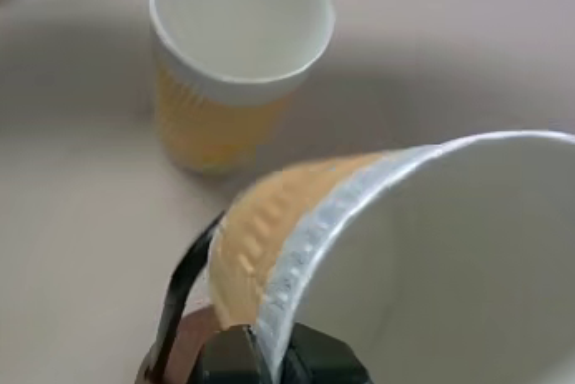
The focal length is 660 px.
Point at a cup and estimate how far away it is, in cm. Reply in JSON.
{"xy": [241, 12], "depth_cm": 29.3}
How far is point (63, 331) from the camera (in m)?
0.293
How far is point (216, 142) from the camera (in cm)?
29.6
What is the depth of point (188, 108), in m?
0.277
